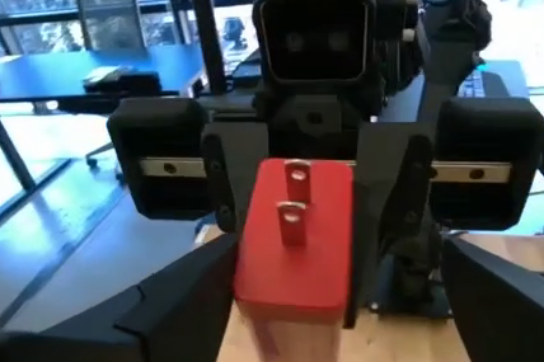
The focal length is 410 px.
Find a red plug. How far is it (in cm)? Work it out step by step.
Position in the image: (291, 278)
Edges: (240, 260), (348, 269)
Apparent size = √((348 - 240)² + (269 - 260)²) = 108 px
Physical size ≈ 2.7 cm
Distance = focal length × physical size / apparent size = 410 × 2.7 / 108 = 10.2 cm
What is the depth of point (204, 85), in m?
1.969
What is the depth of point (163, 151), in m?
0.195
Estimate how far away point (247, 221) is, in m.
0.110
